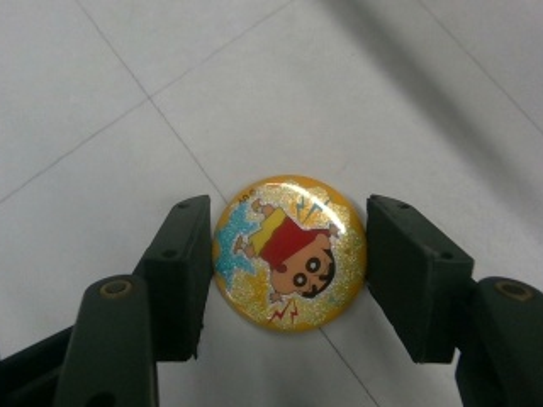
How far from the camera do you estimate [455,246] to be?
7.2cm

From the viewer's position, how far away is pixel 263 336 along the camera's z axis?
0.353 ft

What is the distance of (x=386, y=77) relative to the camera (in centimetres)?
12.1

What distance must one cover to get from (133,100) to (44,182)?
3.8cm

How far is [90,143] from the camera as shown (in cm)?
11.5

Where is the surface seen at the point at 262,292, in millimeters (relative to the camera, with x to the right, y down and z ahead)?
(-2, 20, 85)

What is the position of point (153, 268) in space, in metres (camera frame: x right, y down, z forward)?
(-0.022, 0.012, 0.067)

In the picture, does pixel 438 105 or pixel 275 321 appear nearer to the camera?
pixel 275 321

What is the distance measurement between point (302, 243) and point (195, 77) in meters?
0.069

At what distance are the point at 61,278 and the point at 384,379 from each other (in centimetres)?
9.9

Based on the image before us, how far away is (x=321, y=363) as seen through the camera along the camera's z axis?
0.107m

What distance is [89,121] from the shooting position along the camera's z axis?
0.380ft

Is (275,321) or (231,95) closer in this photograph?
(275,321)

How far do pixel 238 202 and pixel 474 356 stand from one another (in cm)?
5.6

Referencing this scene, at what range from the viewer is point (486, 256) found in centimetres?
11.3

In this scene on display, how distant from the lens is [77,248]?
4.30 inches
